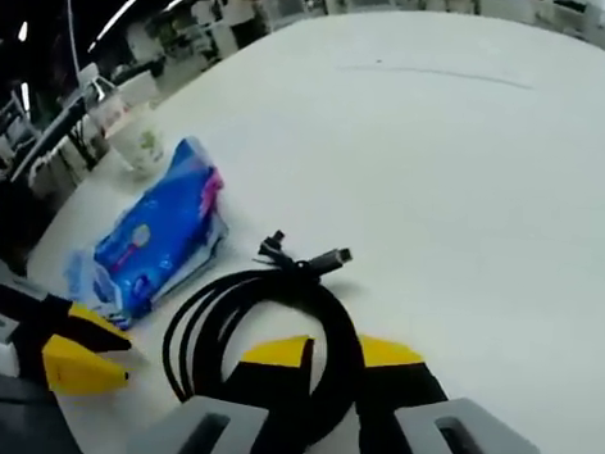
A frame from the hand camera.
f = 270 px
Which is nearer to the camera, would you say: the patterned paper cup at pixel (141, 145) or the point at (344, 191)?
the point at (344, 191)
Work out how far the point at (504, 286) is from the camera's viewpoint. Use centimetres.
12.1 cm
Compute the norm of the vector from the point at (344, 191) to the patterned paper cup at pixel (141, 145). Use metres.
0.255 m
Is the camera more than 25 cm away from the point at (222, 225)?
nope
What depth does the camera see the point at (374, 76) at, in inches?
12.6 in
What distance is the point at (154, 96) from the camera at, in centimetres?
157.6 cm
